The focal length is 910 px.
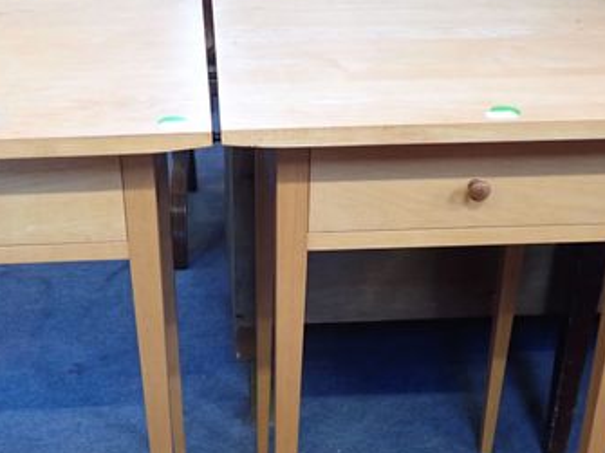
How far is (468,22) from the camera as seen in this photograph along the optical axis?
1.06 m

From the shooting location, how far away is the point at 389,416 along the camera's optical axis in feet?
5.03

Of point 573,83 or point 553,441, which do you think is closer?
point 573,83

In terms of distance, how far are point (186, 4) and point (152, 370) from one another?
468 mm

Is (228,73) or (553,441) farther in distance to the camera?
(553,441)

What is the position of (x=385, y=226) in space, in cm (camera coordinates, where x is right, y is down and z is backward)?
(8, 0, -87)

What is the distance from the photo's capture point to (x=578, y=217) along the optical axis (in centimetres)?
89

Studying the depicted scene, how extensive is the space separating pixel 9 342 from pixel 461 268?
0.85 meters

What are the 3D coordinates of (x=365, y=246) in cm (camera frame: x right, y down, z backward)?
(6, 2, -88)

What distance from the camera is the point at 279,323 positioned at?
36.0 inches

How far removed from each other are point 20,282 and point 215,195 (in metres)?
0.58

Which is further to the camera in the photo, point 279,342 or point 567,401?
point 567,401

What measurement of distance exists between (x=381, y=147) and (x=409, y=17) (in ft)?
0.97

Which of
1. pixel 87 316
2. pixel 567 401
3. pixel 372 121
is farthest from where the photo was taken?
pixel 87 316

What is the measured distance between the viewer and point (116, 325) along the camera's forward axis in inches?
68.7

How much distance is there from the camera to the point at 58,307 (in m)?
1.80

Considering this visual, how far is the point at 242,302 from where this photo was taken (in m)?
1.47

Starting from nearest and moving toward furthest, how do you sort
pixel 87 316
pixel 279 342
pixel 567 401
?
pixel 279 342 < pixel 567 401 < pixel 87 316

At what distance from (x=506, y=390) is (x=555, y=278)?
243 mm

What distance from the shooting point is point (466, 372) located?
64.7 inches

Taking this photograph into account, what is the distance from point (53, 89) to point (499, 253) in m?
0.82

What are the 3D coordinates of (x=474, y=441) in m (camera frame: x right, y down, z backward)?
(0.28, 0.35, -1.48)

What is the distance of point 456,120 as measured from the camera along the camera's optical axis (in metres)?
0.79
